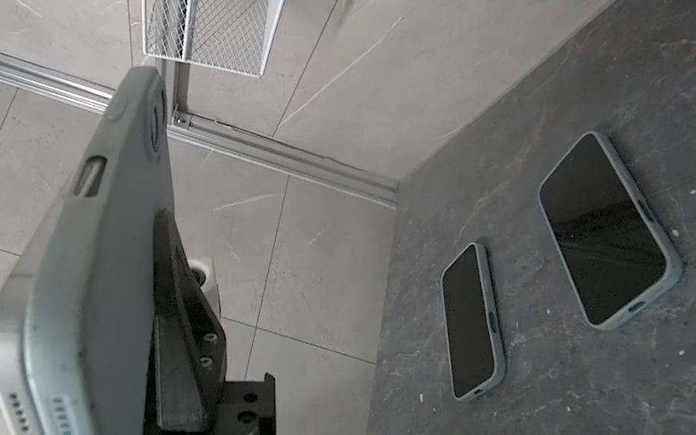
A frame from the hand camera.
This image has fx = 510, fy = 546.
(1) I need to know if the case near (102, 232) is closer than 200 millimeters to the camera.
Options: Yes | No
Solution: Yes
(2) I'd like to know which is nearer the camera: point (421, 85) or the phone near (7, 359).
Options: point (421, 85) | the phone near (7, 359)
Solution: the phone near (7, 359)
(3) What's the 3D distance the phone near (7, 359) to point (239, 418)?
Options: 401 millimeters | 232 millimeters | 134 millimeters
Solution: 134 millimeters
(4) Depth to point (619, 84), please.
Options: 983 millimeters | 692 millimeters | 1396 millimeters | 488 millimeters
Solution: 488 millimeters
